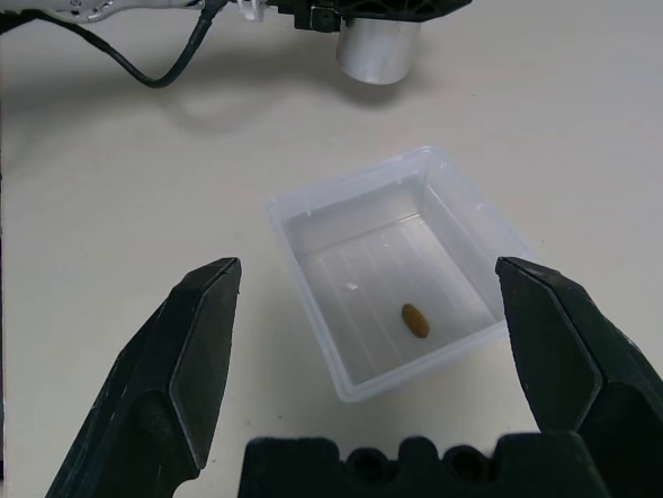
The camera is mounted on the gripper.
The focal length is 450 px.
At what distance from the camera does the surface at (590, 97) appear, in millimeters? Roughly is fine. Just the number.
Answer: 335
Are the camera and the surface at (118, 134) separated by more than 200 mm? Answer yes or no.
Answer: Yes
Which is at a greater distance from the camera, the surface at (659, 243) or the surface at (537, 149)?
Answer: surface at (537, 149)
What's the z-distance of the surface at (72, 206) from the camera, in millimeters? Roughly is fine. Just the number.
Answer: 306
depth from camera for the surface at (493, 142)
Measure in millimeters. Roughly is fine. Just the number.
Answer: 311
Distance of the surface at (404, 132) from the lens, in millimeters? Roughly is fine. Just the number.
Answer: 327
